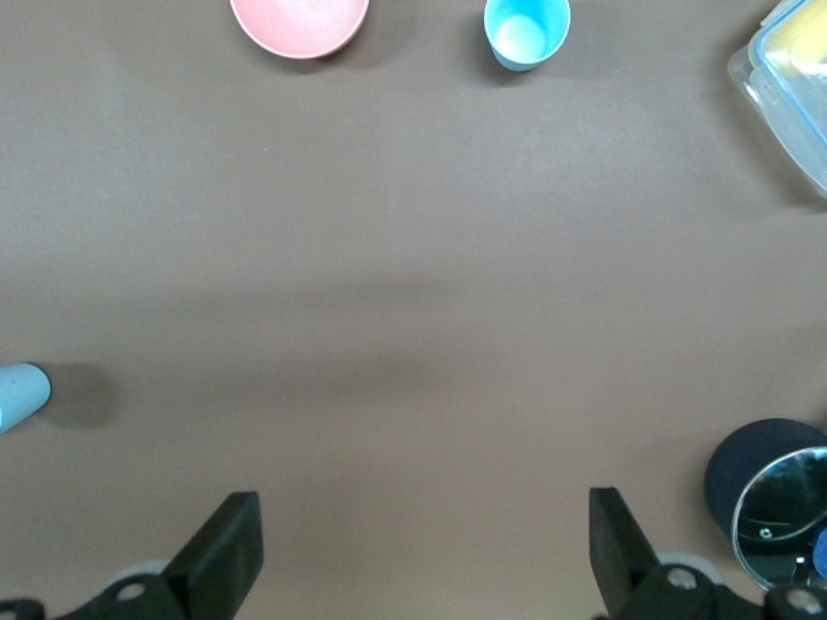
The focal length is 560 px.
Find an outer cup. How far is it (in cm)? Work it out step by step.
Pixel: (526, 13)
Edges: (488, 34), (568, 3)
Span in the image = sqrt((568 - 488)^2 + (34 - 3)^2) = 86 px
Real span: about 8.1 cm
Depth = focal length * real span / span in the image = 560 * 8.1 / 86 = 52.7 cm
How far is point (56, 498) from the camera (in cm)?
65.3
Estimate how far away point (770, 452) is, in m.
0.571
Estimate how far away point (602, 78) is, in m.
0.576
